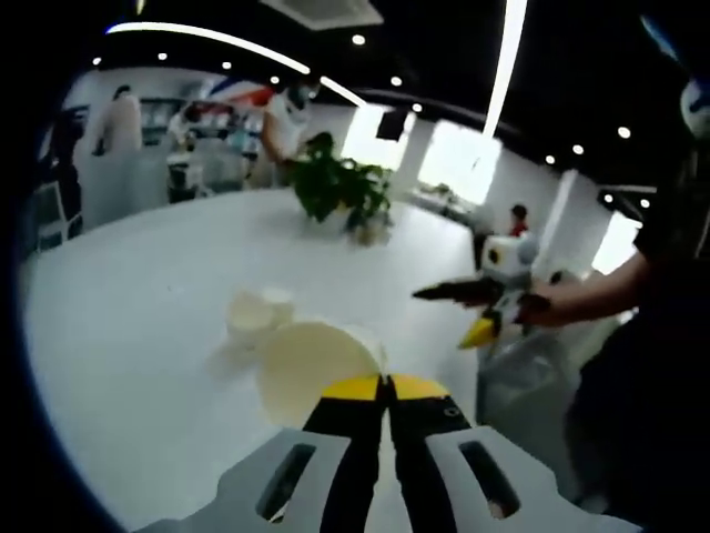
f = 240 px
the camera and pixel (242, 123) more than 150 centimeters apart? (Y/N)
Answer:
Y
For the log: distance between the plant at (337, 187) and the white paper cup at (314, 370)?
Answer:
Roughly 65.5 centimeters in a straight line.
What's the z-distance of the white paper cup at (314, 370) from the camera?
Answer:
I'd say 11.8 centimeters.
